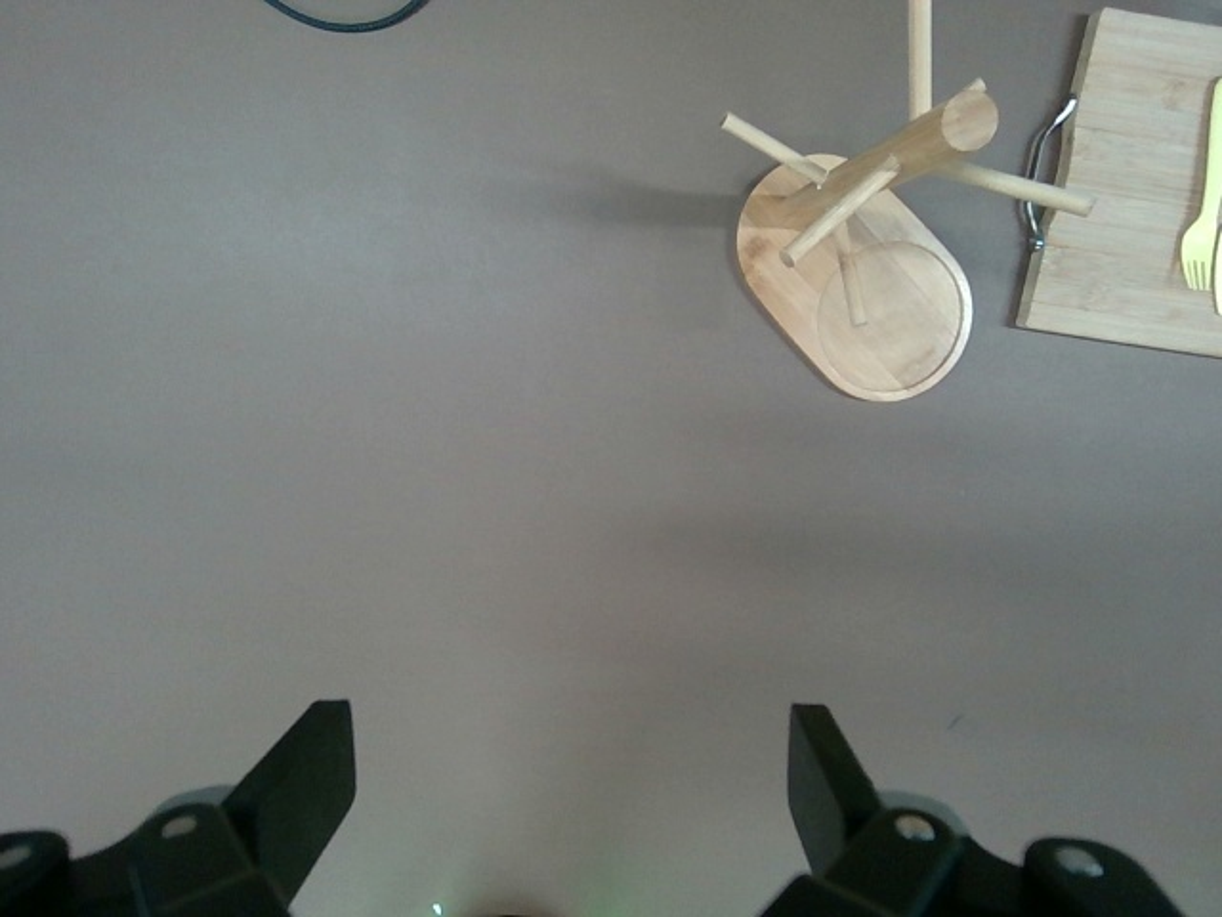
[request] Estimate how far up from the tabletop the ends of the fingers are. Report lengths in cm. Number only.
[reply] 46.2
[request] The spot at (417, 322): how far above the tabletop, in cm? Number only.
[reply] 0.0
